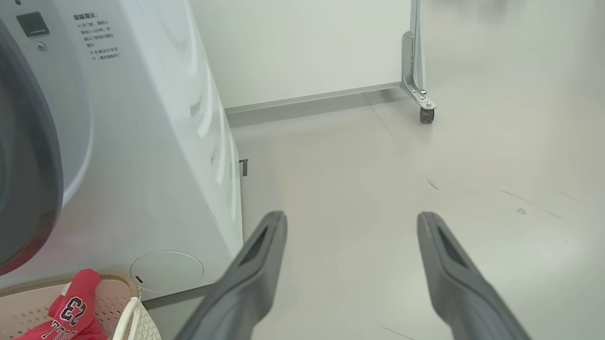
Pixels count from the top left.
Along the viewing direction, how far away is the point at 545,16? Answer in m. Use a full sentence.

In camera coordinates, the point at 545,16 has a depth of 1.766 m.

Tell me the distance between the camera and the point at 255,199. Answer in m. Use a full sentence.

The z-distance from the camera to the point at 255,199 is 0.796 m.

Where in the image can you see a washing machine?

161,150

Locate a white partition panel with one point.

297,13

